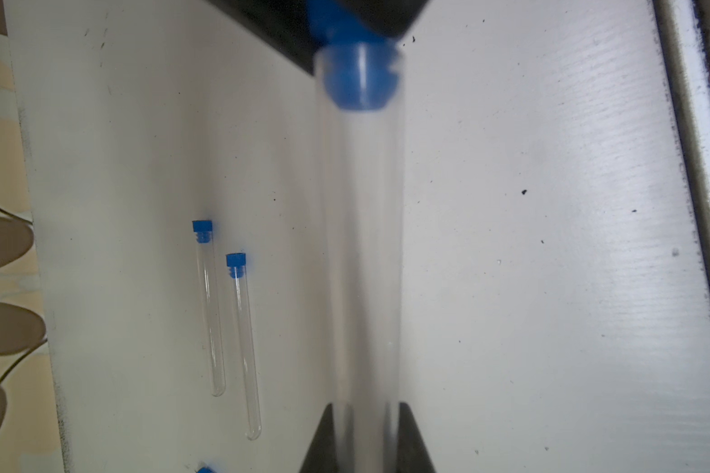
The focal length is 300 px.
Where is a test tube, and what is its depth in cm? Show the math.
Location: (238, 257)
Endpoints: (235, 252), (252, 440)
Span in the image = √((252 − 235)² + (440 − 252)²) = 189 px
True span ≈ 16.6 cm
Distance = focal length × true span ÷ span in the image = 300 × 16.6 ÷ 189 = 26.3 cm
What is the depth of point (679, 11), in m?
0.163
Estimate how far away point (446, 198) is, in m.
0.212
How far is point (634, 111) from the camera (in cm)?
17.2
